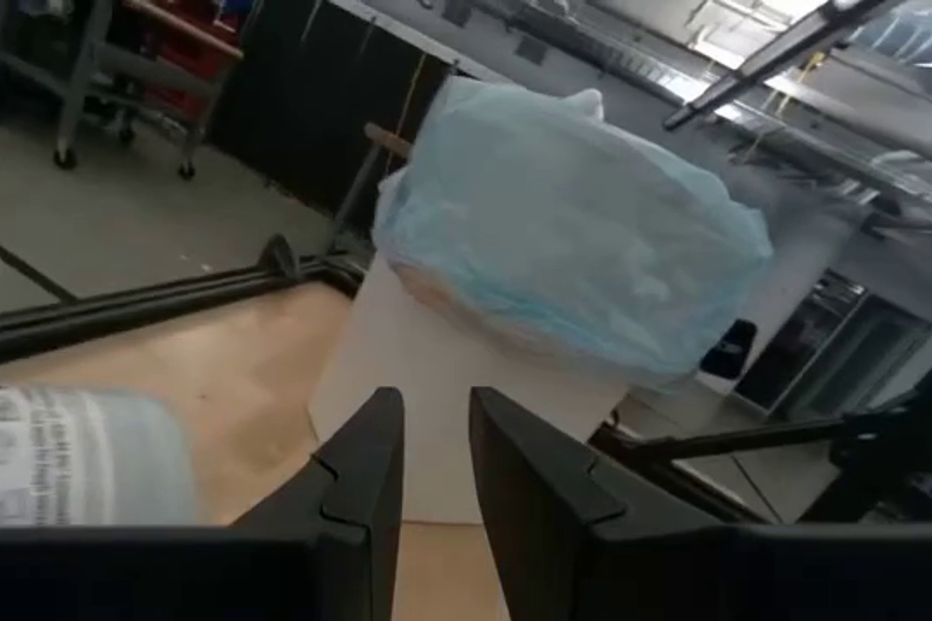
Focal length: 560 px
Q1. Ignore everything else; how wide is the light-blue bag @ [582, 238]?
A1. About 0.133 m, judging by the image.

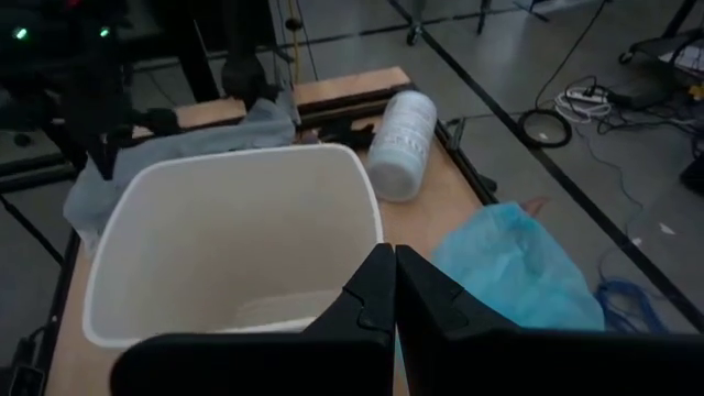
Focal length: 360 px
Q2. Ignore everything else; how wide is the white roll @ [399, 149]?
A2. About 0.101 m, judging by the image.

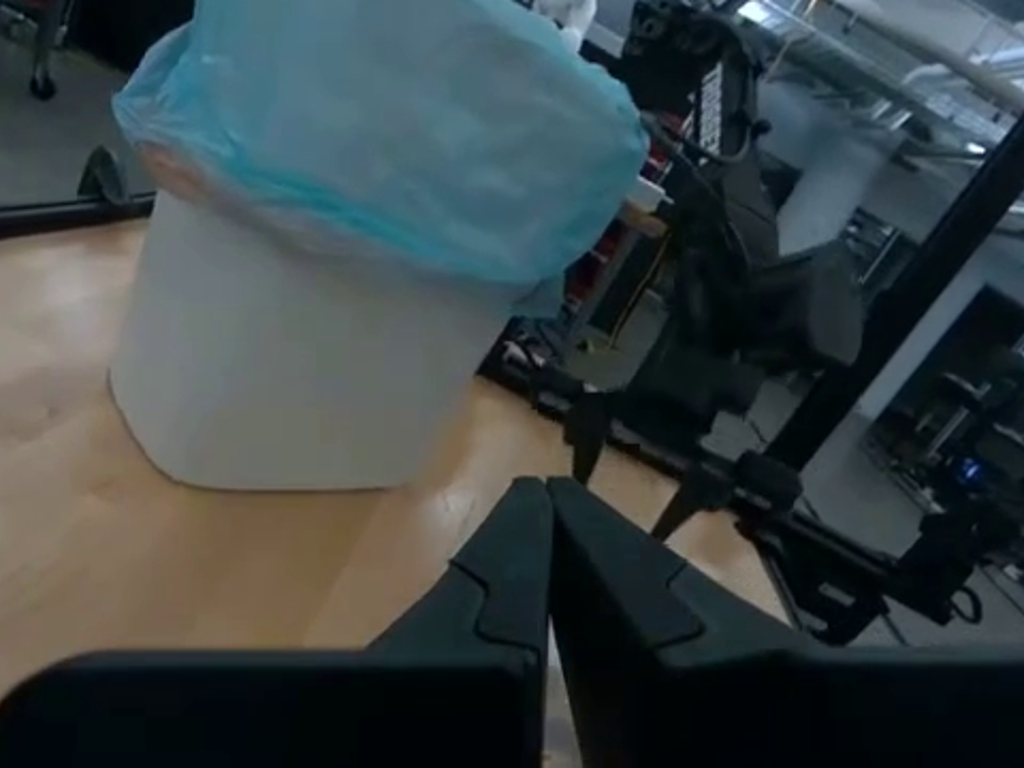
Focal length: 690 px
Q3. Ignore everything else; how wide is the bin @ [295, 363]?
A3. About 0.205 m, judging by the image.

